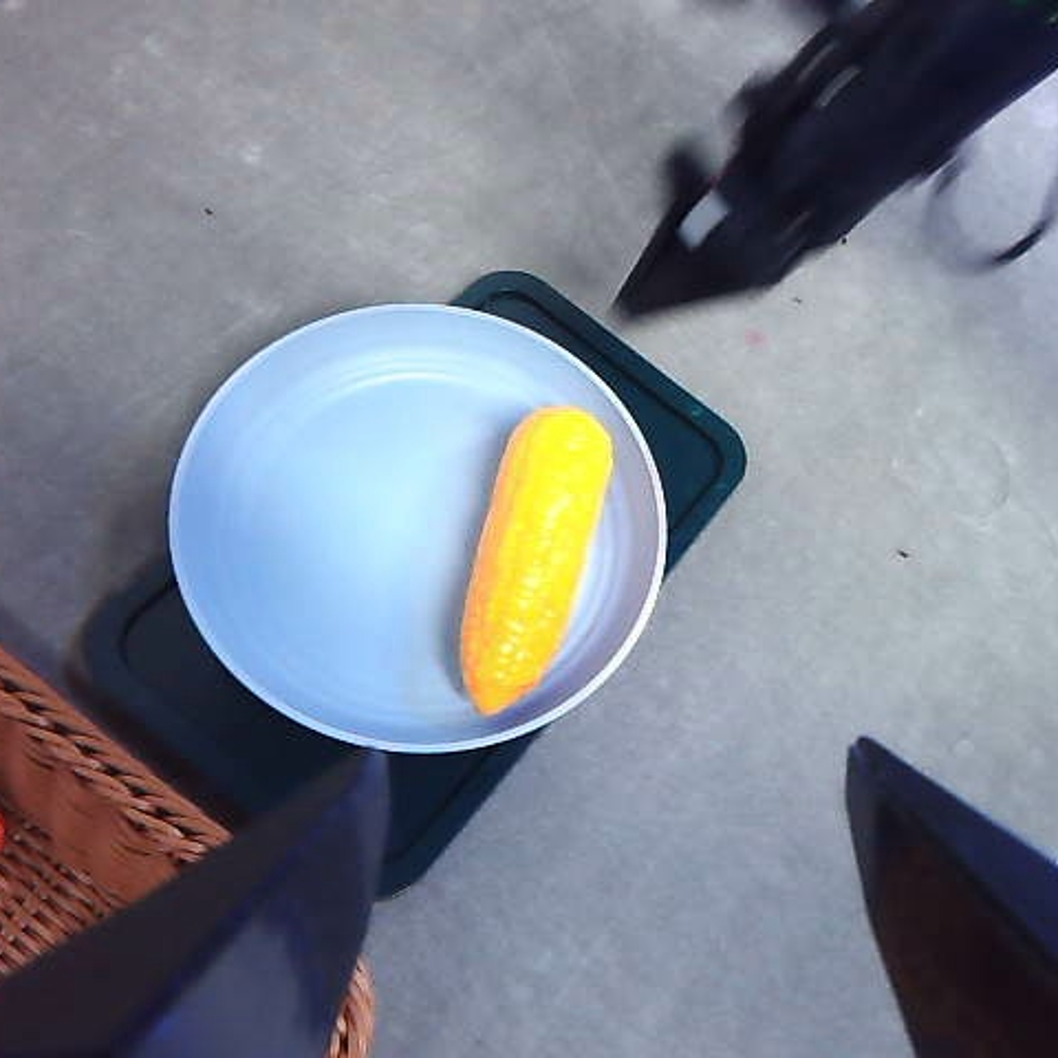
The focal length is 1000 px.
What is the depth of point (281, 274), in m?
0.492
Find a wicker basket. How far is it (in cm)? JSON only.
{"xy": [9, 884], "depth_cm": 35.4}
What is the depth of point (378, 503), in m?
0.449
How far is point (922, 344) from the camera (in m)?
0.551
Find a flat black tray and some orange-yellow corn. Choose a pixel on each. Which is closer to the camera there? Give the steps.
Flat black tray: at (682, 422), depth ≈ 49.7 cm
Orange-yellow corn: at (534, 554), depth ≈ 41.4 cm
Depths: 41.4 < 49.7
Closer to the camera: orange-yellow corn
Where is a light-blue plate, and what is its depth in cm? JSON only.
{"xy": [320, 508], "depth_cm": 44.2}
